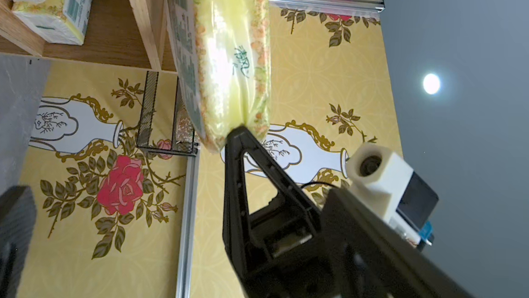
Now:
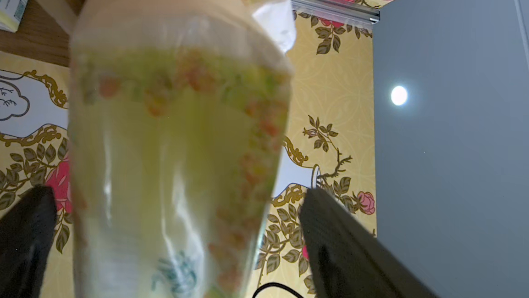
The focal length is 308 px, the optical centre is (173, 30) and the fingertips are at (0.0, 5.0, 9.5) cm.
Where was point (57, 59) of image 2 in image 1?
[114, 62]
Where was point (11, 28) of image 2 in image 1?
[79, 42]
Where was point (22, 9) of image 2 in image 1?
[85, 27]
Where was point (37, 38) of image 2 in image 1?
[97, 47]
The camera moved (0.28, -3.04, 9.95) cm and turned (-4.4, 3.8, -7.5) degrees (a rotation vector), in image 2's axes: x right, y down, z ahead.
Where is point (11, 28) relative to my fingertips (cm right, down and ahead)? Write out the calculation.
Match in image 1: (79, 42)
Lens distortion: small
With the camera's turn undone = (79, 42) rotated by (4.4, -3.8, 7.5) degrees = (57, 4)
Disparity in x = 57 − 11 = 46 px
Pixels from centre = 57 − 173 = -116 px
Depth = (focal length × move right − pixels from centre × move ahead) ÷ disparity = (308 × 0.28 − (-116) × 9.95) ÷ 46 = (86.24 − (-1154.2)) ÷ 46 = 1240.44 ÷ 46 = 27.0 cm
Right of the camera = (x − centre x) × depth ÷ focal length = (11 − 173) × 27.0 ÷ 308 = -14.2 cm
Down from the camera = (y − centre y) × depth ÷ focal length = (28 − 30) × 27.0 ÷ 308 = -0.2 cm
From the fingertips = (right, down, depth) − fingertips = (-14.2, -0.2, 27.0) − (0.0, 5.0, 9.5) = (-14.2, -5.2, 17.5) cm
Between the fingers? no
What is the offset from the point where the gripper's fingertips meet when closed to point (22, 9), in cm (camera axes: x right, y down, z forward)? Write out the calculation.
Match in image 1: (85, 27)
Lens distortion: small
With the camera's turn undone = (85, 27) rotated by (4.4, -3.8, 7.5) degrees = (65, -10)
Disparity in x = 65 − 22 = 43 px
Pixels from centre = 65 − 173 = -108 px
Depth = (focal length × move right − pixels from centre × move ahead) ÷ disparity = (308 × 0.28 − (-108) × 9.95) ÷ 43 = (86.24 − (-1074.6)) ÷ 43 = 1160.84 ÷ 43 = 27.0 cm
Right of the camera = (x − centre x) × depth ÷ focal length = (22 − 173) × 27.0 ÷ 308 = -13.2 cm
Down from the camera = (y − centre y) × depth ÷ focal length = (9 − 30) × 27.0 ÷ 308 = -1.8 cm
From the fingertips = (right, down, depth) − fingertips = (-13.2, -1.8, 27.0) − (0.0, 5.0, 9.5) = (-13.2, -6.8, 17.5) cm
Between the fingers? no
